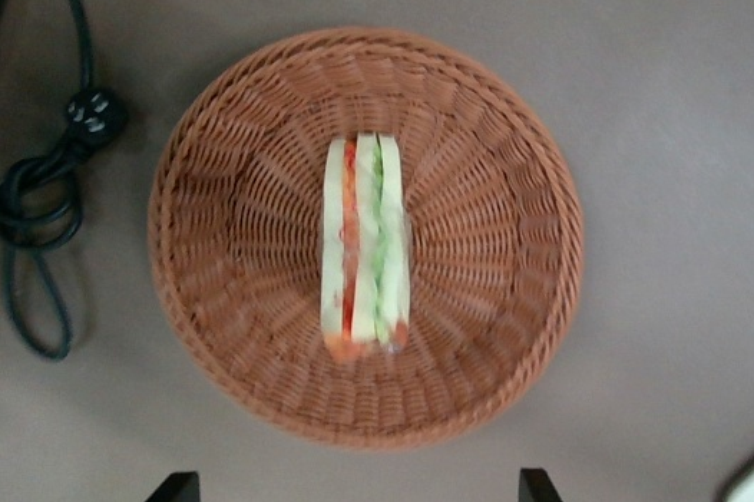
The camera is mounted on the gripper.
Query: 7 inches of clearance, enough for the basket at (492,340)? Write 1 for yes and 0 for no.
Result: 0
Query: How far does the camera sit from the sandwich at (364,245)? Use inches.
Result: 13.1
